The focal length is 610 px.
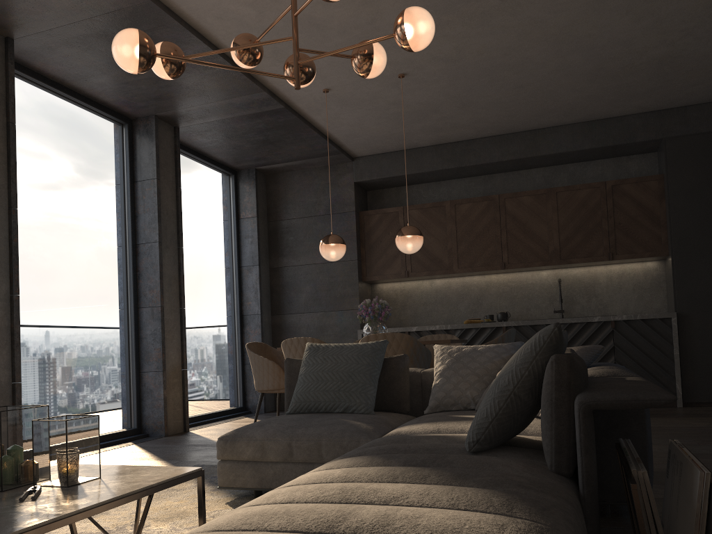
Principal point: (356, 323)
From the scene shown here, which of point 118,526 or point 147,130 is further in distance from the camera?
point 147,130

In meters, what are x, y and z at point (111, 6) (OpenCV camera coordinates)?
(-1.58, -2.04, 3.96)

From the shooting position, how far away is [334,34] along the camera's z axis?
14.9 ft

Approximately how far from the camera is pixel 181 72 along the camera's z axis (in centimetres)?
329

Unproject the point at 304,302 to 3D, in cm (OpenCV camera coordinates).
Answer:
(-65, -26, 765)

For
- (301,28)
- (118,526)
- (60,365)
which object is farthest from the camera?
(60,365)

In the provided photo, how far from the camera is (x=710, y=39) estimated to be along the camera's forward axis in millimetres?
4880

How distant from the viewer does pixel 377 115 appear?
6.14 meters

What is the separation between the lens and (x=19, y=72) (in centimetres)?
467

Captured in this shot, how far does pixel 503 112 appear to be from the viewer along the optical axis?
6238 mm

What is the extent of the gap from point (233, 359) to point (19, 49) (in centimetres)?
394

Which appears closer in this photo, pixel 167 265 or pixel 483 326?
pixel 167 265

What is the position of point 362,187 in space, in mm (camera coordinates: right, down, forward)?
(83, -1711, 7730)

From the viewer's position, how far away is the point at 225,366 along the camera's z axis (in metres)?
7.22

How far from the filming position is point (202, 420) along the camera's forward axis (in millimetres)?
6650

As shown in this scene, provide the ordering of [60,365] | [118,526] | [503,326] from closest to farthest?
[118,526], [60,365], [503,326]

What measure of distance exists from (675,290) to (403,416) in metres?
4.23

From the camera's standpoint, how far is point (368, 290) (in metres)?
7.77

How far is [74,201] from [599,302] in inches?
216

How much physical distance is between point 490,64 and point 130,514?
439cm

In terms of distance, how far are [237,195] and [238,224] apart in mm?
359

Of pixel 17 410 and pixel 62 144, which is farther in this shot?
pixel 62 144

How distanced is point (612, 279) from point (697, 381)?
4.66 ft
